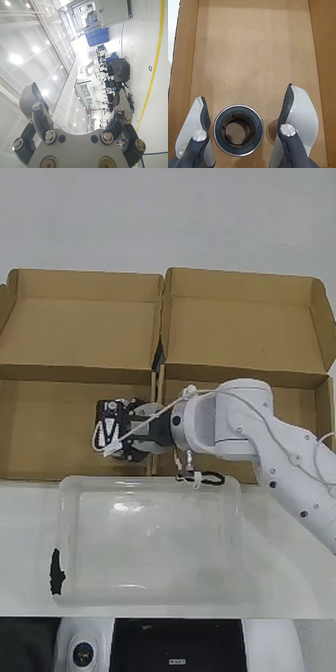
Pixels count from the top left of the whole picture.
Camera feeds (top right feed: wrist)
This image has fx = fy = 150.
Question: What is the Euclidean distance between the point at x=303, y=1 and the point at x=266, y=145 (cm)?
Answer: 27.0

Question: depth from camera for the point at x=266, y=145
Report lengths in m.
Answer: 0.209

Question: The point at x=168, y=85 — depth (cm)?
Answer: 15.9

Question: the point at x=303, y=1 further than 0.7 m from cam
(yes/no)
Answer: no

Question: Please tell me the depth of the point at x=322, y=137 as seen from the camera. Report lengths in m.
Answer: 0.219

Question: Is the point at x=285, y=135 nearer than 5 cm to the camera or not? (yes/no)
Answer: no

